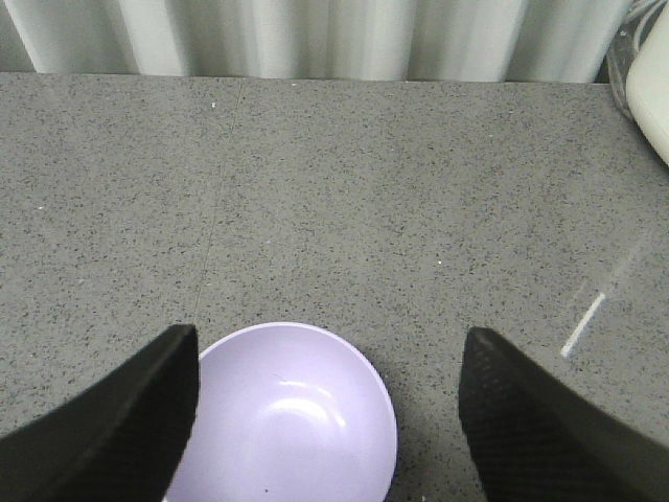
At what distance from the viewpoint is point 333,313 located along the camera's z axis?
0.407 metres

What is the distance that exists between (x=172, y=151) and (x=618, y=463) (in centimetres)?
51.1

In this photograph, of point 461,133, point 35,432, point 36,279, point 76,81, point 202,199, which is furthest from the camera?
point 76,81

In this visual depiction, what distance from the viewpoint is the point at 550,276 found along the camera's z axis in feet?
1.427

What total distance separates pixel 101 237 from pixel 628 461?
0.454 metres

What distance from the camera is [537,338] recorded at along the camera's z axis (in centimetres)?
39.9

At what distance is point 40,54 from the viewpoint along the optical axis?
23.37 inches

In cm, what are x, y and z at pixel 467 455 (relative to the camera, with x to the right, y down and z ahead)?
(8.7, 14.4, 34.3)

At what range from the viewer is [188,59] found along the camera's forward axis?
597 mm

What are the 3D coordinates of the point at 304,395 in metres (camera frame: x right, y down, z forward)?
(-0.020, 0.107, 0.347)

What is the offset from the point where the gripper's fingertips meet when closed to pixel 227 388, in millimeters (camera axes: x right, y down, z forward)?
(-70, 69, 217)

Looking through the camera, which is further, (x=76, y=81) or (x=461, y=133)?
(x=76, y=81)

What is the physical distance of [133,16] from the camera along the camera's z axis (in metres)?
0.565

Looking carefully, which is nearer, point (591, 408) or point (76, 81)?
point (591, 408)

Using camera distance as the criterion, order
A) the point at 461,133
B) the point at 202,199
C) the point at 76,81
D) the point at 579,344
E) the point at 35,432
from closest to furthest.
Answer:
the point at 35,432, the point at 579,344, the point at 202,199, the point at 461,133, the point at 76,81

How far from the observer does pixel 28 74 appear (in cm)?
60.1

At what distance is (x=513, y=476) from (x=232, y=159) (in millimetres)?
461

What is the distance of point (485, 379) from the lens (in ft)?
0.346

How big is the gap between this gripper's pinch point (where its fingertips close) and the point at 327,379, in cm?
23.1

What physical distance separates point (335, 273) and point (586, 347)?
0.655 feet

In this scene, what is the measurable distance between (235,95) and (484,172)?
283 mm

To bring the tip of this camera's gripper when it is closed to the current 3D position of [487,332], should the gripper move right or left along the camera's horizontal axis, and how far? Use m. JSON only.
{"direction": "right", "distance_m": 0.034}

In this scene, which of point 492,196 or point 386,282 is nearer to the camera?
point 386,282

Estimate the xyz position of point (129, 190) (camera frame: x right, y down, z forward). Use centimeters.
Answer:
(-19.2, -4.1, 48.9)

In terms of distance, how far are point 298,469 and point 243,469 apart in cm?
3.4

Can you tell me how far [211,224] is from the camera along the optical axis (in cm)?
46.3

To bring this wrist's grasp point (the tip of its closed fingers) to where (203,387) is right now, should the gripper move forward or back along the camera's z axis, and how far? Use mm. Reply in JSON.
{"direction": "forward", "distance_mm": 206}
